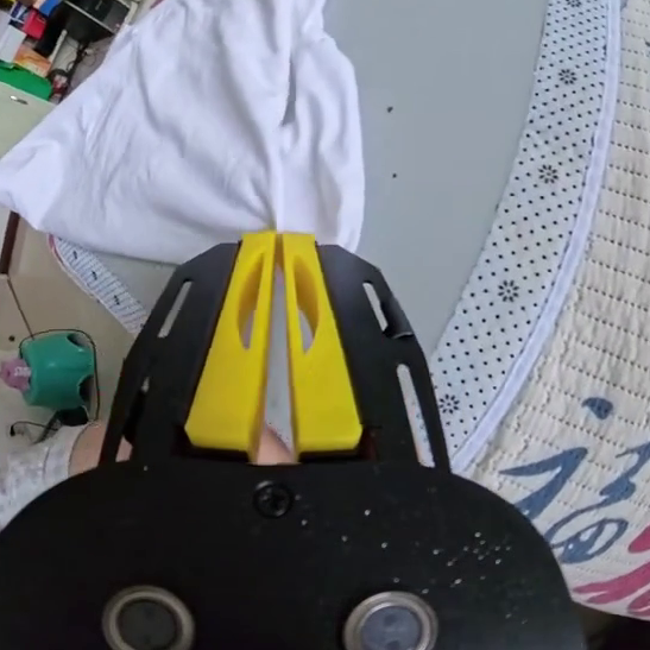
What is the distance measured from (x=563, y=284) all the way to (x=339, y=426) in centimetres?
17.8

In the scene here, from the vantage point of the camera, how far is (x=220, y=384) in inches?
2.87

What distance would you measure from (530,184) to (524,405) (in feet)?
0.43

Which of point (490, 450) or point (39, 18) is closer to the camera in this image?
point (490, 450)

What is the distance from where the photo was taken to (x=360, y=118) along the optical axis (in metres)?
0.19

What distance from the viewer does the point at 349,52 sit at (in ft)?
0.63

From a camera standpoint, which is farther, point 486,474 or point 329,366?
point 486,474

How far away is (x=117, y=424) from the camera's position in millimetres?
64

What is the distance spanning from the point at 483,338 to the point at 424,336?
0.04 metres

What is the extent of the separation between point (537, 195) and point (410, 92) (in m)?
0.10

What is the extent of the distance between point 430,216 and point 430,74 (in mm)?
99

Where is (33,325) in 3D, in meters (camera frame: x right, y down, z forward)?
(-1.937, 0.108, 1.758)

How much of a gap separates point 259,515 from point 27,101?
95.30 inches

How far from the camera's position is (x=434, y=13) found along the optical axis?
0.17m

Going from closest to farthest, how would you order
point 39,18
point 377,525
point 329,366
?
point 377,525 → point 329,366 → point 39,18

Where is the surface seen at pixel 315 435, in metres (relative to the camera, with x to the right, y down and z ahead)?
(-0.002, 0.022, 0.067)

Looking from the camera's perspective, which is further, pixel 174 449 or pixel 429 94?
pixel 429 94

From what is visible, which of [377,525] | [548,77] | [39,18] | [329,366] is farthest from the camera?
[39,18]

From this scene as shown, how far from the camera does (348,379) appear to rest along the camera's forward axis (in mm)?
76

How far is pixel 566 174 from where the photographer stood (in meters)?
0.16

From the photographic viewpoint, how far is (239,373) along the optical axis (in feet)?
0.25

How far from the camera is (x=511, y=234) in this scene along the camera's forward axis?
0.586 feet

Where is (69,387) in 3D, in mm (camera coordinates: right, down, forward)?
(-1163, 355, 1297)
